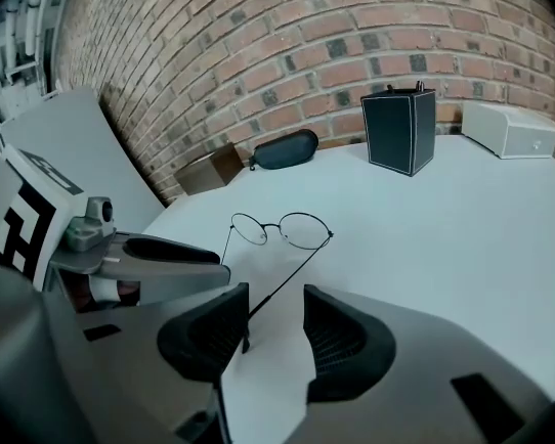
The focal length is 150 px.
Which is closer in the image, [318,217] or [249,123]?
[318,217]

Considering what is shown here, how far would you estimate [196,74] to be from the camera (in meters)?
0.30

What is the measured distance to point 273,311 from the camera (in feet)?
0.45

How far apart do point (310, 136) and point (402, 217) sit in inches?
9.62

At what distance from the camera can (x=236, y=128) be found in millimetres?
412

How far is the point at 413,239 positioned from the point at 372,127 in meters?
0.18

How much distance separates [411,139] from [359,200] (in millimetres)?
110

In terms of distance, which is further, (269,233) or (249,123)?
(249,123)

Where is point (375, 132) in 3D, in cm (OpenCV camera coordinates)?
(15.5, -13.9, 19.7)

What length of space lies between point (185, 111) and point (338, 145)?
1.655 feet

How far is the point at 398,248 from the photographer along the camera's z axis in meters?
0.13

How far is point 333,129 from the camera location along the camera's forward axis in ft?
1.13

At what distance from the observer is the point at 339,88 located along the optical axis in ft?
0.88

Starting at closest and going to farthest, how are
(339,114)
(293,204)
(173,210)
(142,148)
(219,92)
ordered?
(293,204) → (339,114) → (219,92) → (173,210) → (142,148)

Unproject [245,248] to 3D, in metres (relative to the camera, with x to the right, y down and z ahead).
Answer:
(-0.046, 0.038, 0.217)

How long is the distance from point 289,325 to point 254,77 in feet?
1.61

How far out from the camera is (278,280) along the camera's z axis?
16.1 centimetres

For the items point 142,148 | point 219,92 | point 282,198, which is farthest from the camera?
point 142,148

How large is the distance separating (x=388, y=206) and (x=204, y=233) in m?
0.31

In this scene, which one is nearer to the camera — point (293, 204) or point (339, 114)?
point (293, 204)

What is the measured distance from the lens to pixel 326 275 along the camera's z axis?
14.6 centimetres

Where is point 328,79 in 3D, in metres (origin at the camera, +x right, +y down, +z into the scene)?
(0.118, -0.324, 0.261)

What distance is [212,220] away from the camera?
0.31 meters
